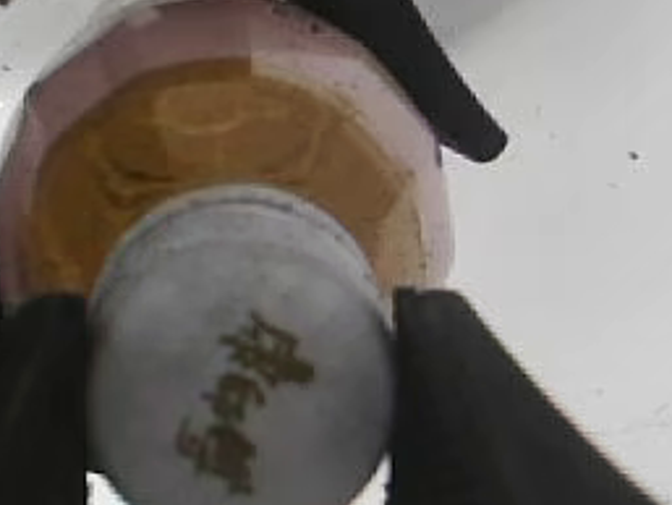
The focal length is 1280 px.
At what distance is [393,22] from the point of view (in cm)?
18.5

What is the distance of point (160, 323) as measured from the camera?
0.367 ft

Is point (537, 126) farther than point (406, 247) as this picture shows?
Yes

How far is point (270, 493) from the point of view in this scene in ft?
0.379

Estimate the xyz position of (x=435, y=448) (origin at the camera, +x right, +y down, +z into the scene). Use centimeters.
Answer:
(0.7, 1.4, 9.9)

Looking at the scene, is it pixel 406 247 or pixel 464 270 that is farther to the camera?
pixel 464 270

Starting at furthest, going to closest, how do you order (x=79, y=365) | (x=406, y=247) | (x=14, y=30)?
(x=14, y=30) → (x=406, y=247) → (x=79, y=365)

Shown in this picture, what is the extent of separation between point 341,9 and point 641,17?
0.564 feet

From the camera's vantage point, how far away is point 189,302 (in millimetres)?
112

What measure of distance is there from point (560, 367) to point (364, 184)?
0.210 metres

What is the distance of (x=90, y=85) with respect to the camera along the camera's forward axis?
15.7cm

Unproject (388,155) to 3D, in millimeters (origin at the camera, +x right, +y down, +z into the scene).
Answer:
(7, -12, 160)

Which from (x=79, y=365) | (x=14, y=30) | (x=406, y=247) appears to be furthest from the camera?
(x=14, y=30)

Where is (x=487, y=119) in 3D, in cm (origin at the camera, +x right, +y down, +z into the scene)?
(2.4, -2.1, 20.0)

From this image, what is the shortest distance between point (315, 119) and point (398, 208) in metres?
0.016

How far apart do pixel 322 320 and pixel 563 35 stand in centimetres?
23.6

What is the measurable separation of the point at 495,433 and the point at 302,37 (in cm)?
8.8

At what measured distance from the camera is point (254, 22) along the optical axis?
16.7cm

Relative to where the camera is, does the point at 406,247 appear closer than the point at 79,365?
No

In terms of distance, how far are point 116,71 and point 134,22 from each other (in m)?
0.015

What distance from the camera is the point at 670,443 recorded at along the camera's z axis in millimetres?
362

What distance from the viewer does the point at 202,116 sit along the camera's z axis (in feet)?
0.492

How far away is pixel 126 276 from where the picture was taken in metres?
0.115
